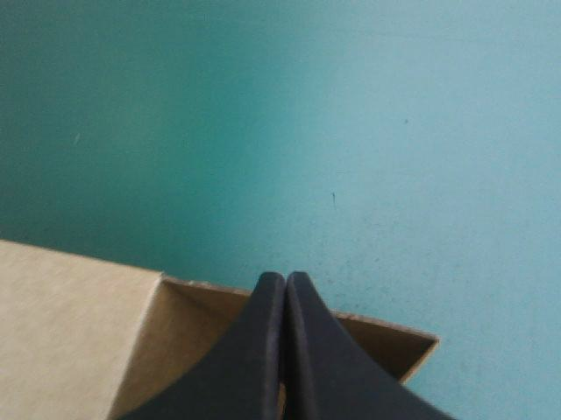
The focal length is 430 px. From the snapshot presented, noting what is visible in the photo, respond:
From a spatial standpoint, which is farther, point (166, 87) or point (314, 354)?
point (166, 87)

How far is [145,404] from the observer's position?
0.062 meters

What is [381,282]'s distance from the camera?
1.077 feet

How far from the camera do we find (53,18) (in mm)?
478

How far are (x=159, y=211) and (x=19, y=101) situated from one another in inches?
8.17

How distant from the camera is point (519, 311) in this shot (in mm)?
306

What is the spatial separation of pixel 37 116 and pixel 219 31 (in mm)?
202

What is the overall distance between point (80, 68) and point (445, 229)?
385 mm

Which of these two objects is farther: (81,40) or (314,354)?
(81,40)

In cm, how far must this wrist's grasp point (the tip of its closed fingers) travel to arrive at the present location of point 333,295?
21.8

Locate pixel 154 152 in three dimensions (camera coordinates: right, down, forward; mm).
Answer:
(-115, -34, 400)

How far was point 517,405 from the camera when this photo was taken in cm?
28.7

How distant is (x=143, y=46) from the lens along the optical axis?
444mm

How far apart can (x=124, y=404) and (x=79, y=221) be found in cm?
27.0

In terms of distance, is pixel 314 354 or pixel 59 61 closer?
pixel 314 354

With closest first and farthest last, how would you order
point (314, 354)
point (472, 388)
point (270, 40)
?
point (314, 354)
point (472, 388)
point (270, 40)

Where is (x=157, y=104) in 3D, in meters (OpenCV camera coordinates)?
(-0.117, -0.082, 0.418)

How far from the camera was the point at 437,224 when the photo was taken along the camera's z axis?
336 millimetres

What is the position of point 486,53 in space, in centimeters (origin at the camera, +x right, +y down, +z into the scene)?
(17.9, -11.8, 37.8)

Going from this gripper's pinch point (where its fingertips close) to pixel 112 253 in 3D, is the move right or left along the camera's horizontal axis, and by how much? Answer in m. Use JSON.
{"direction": "left", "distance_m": 0.145}

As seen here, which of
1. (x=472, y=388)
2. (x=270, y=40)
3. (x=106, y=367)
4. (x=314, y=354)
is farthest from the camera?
(x=270, y=40)

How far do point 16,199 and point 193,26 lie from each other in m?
0.239

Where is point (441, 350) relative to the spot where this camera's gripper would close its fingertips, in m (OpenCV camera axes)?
(0.112, 0.081, 0.184)

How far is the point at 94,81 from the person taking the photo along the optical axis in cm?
44.1

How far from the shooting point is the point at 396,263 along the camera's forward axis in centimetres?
33.1

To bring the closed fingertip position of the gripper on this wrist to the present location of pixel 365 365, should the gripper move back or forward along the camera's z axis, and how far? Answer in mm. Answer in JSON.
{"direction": "back", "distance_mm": 46}

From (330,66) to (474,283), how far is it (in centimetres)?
22.3
